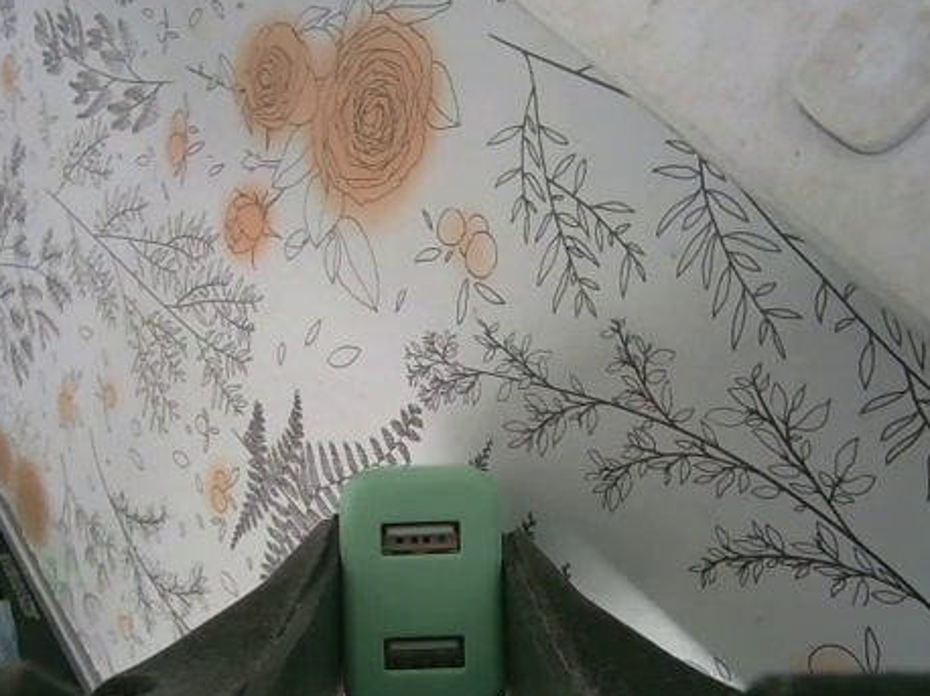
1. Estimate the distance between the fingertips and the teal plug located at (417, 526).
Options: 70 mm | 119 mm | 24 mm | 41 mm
24 mm
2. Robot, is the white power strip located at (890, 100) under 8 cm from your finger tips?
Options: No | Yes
No
